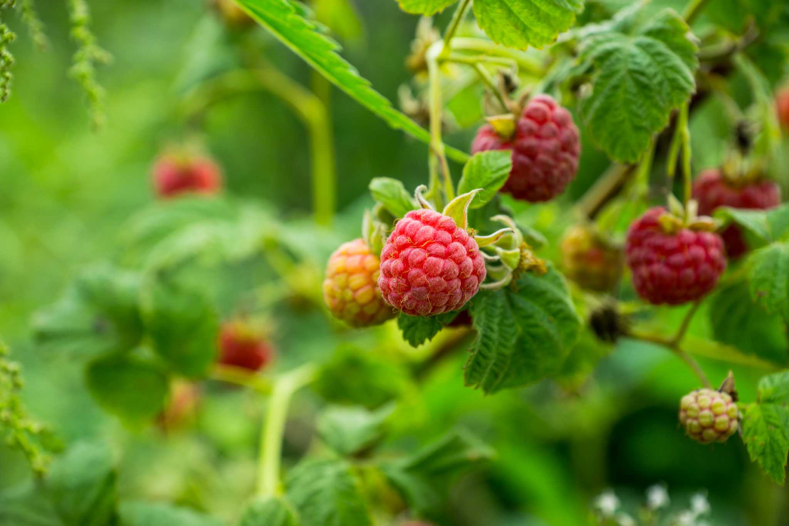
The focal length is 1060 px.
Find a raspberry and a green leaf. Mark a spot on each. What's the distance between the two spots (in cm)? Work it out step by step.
Raspberry: pixel (537, 150), depth ~ 18.6 cm
Green leaf: pixel (637, 80), depth ~ 18.7 cm
Gap across the image ~ 2.1 cm
Depth gap = 18.7 - 18.6 = 0.1 cm
Total distance = sqrt(gap across the image**2 + depth gap**2) = sqrt(2.1**2 + 0.1**2) = 2.1 cm
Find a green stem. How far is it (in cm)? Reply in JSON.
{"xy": [437, 127], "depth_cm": 18.4}
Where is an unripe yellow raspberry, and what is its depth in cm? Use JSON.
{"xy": [355, 286], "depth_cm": 18.3}
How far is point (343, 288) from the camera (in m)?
0.184
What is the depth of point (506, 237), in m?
0.181
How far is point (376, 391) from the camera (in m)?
0.272
